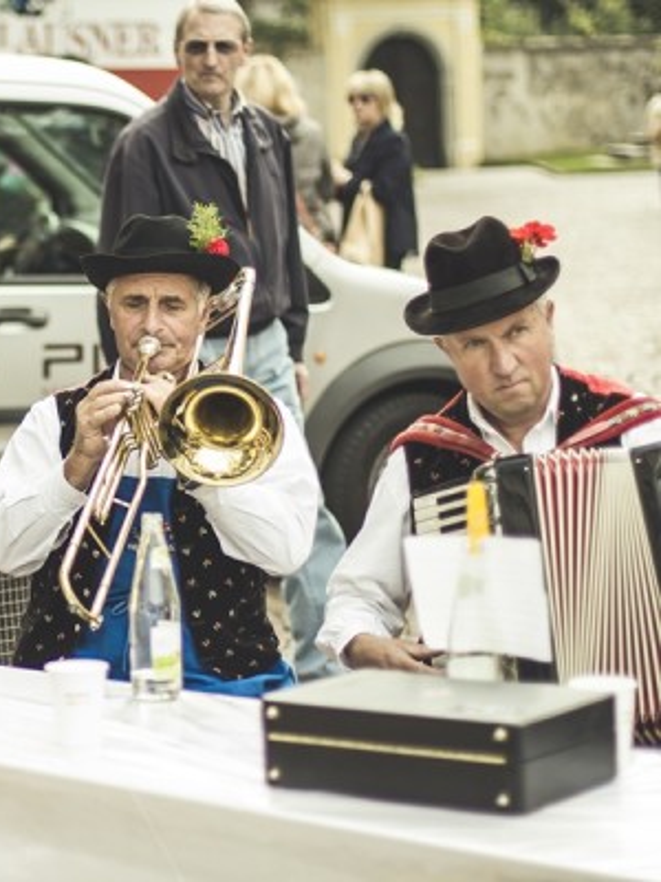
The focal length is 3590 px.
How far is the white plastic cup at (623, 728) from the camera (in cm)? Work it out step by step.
Endpoints: (570, 678), (623, 772)
True size ≈ 14.9 cm
Size in pixels = √((623 − 570)² + (772 − 678)²) = 108 px
Depth = focal length × true size ÷ size in pixels = 3590 × 14.9 ÷ 108 = 495.3 cm
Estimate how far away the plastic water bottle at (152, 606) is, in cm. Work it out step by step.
Endpoints: (156, 512), (155, 700)
True size ≈ 32.1 cm
Size in pixels = √((156 − 155)² + (700 − 512)²) = 188 px
Depth = focal length × true size ÷ size in pixels = 3590 × 32.1 ÷ 188 = 613.0 cm
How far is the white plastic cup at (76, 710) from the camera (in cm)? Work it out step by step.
Endpoints: (76, 659), (76, 749)
True size ≈ 13.6 cm
Size in pixels = 749 − 659 = 90 px
Depth = focal length × true size ÷ size in pixels = 3590 × 13.6 ÷ 90 = 542.5 cm
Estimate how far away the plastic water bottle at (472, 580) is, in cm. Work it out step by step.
Endpoints: (476, 480), (475, 680)
True size ≈ 28.3 cm
Size in pixels = √((476 − 475)² + (680 − 480)²) = 200 px
Depth = focal length × true size ÷ size in pixels = 3590 × 28.3 ÷ 200 = 508.0 cm
